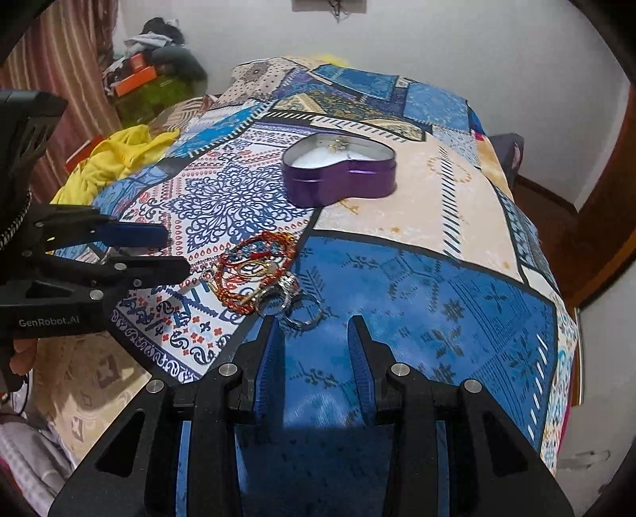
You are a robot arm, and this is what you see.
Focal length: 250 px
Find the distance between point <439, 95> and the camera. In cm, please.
52.4
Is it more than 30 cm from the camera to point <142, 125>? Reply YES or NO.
YES
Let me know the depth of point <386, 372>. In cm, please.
7.5
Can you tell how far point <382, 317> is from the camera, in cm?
12.3
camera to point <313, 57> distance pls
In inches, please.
41.4
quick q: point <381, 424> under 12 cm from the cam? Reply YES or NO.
YES
